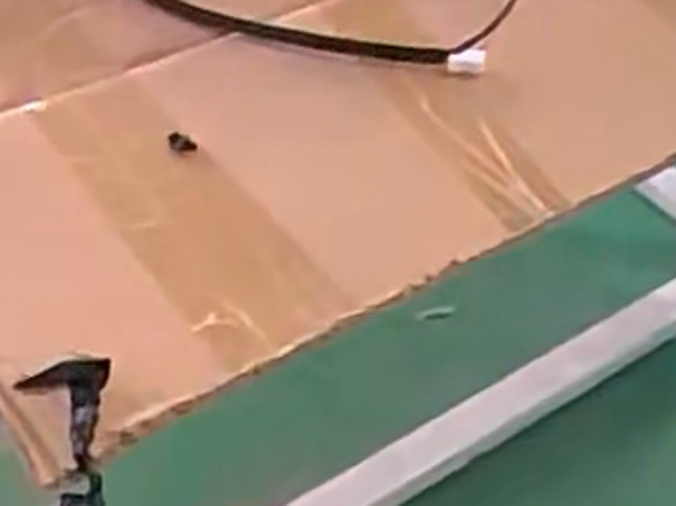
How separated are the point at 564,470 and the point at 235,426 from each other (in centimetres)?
33.6

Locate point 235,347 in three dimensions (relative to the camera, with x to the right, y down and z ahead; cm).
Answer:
(-4.1, 3.8, 49.7)

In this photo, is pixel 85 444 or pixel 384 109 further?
pixel 384 109

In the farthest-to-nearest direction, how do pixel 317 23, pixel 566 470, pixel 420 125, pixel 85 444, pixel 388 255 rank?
pixel 566 470 > pixel 317 23 > pixel 420 125 > pixel 388 255 > pixel 85 444

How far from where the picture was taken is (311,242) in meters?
0.53

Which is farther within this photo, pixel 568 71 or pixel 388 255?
pixel 568 71

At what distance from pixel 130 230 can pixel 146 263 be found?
0.068 ft

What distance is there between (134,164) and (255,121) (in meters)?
0.06

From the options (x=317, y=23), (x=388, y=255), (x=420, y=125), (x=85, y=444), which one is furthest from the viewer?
(x=317, y=23)

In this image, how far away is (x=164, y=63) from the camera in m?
0.62

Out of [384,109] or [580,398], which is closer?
[384,109]

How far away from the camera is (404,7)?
661 millimetres

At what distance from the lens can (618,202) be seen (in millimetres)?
1258

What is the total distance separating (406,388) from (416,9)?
69.0 cm

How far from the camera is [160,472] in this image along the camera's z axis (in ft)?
4.14

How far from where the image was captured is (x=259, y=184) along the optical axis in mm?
562

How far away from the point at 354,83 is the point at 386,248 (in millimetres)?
118

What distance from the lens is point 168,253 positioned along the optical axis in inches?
21.15

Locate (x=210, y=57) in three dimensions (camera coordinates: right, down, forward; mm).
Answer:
(-64, -98, 624)

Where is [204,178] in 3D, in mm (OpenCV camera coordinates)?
(-60, -34, 566)

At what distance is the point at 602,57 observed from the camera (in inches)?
25.43

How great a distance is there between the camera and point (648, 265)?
1.28 metres

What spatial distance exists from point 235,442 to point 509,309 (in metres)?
0.31
